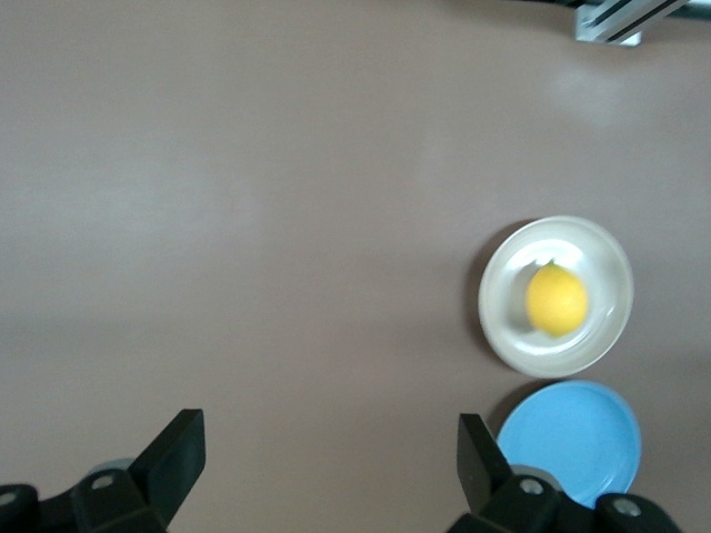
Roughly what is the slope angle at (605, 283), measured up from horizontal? 16 degrees
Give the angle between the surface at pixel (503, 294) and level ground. 5 degrees
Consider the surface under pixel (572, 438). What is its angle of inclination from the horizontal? 1 degree
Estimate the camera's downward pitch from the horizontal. 83 degrees
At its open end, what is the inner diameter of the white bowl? 18.8 cm
